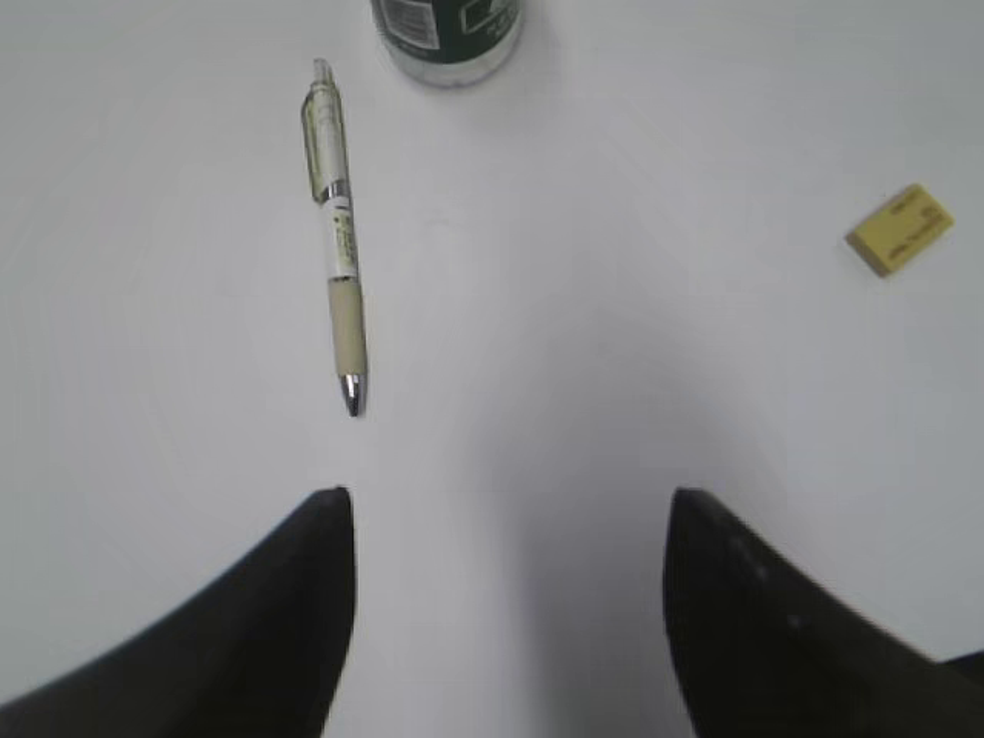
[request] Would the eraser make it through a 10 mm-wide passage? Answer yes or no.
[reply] No
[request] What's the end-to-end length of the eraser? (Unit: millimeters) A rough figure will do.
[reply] 34 mm
